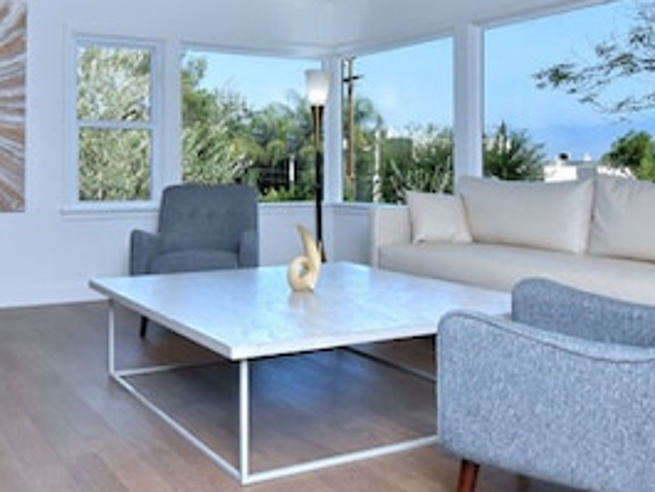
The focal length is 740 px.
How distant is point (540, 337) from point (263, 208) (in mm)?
4661

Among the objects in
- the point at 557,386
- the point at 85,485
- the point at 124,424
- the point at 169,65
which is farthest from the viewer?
the point at 169,65

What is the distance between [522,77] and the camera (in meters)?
5.04

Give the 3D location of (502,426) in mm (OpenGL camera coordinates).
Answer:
(414, -429, -1941)

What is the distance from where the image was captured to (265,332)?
243cm

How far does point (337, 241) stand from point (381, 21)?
6.37ft

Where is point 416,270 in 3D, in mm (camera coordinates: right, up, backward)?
(488, -125, -4406)

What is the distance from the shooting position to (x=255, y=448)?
266 centimetres

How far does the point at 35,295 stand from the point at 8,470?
301cm

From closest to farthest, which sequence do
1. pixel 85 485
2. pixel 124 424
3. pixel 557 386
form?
pixel 557 386
pixel 85 485
pixel 124 424

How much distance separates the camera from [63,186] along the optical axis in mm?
5226

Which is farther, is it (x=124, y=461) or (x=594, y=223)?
(x=594, y=223)

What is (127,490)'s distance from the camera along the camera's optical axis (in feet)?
7.47

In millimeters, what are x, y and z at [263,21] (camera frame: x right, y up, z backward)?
(-555, 1920, -6152)

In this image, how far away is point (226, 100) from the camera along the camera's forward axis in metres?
6.09

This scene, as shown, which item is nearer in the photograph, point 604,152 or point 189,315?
point 189,315

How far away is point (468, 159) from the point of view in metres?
5.36

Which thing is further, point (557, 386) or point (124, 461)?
point (124, 461)

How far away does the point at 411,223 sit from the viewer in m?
4.77

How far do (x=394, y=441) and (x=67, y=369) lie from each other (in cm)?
163

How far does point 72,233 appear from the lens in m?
5.30

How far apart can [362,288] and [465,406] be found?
137 centimetres

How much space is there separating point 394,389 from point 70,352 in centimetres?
167
